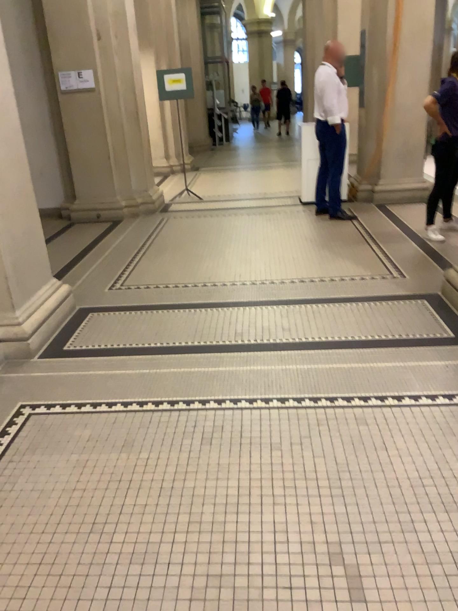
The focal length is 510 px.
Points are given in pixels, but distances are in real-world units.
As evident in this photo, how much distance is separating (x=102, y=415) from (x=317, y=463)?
106 cm

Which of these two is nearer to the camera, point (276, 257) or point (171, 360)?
point (171, 360)

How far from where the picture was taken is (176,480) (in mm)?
2037

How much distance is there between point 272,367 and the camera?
2789mm

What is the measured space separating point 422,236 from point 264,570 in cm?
377

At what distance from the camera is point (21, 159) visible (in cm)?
322

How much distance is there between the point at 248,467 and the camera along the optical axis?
2082 millimetres

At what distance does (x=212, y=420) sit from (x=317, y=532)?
76 centimetres

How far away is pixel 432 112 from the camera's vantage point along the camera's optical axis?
4684 mm

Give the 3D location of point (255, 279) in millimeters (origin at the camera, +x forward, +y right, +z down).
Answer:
(4027, 216, -155)

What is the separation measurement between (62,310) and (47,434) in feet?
4.58

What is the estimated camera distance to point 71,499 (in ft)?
6.49

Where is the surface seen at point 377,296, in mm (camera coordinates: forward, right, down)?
(3588, 1049, -20)

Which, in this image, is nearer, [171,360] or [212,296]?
[171,360]

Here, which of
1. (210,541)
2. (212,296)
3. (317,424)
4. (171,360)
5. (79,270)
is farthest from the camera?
(79,270)

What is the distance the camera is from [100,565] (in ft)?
5.55

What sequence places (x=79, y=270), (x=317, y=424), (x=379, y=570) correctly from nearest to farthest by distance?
(x=379, y=570), (x=317, y=424), (x=79, y=270)

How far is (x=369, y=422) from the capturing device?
89.4 inches

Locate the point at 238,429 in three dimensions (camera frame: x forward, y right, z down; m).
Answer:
(2.30, 0.05, 0.59)

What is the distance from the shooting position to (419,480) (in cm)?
195

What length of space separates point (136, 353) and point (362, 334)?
4.51 feet

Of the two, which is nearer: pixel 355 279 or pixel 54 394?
pixel 54 394

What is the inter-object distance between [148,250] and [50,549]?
3.34 m
